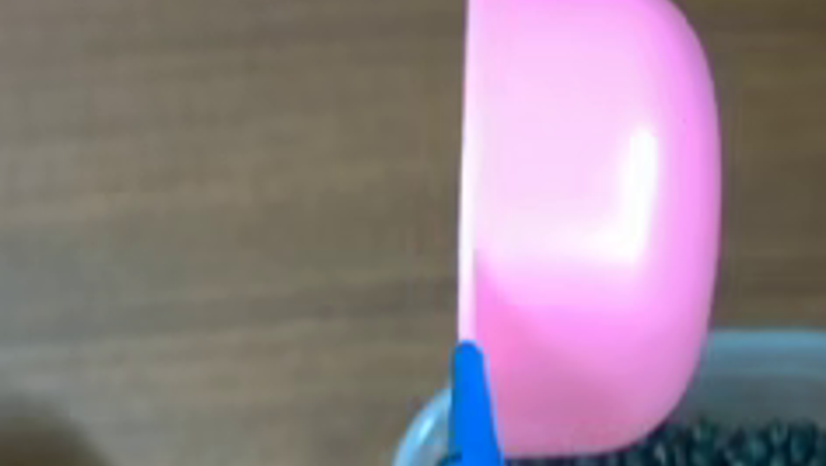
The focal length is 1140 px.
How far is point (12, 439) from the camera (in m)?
0.42
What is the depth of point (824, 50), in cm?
46.4
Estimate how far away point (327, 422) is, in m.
0.41
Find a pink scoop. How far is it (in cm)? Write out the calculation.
Location: (593, 124)
Edge pixels: (464, 198), (719, 208)
Size in the image = √((719 - 464)² + (208 - 198)²) = 255 px
True size ≈ 3.1 cm
Distance = focal length · true size / size in the image = 1140 · 3.1 / 255 = 13.9 cm
